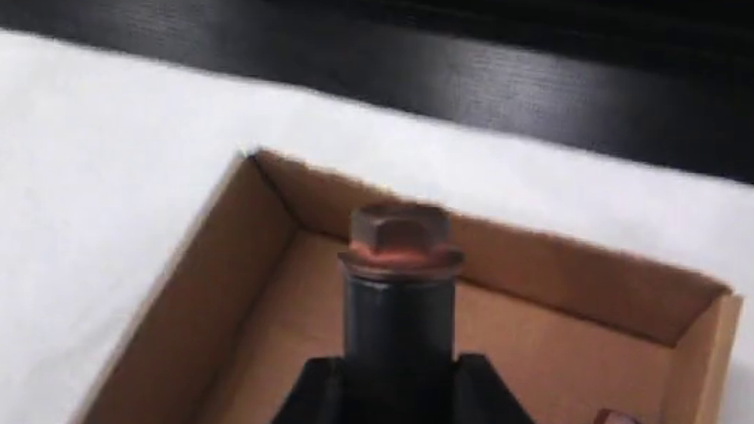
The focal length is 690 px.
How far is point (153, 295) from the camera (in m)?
0.203
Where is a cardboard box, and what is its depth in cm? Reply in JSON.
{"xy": [584, 326], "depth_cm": 23.5}
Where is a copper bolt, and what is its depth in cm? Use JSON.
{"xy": [398, 238], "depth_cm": 10.5}
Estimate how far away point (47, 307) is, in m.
0.272
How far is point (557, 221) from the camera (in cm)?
26.0
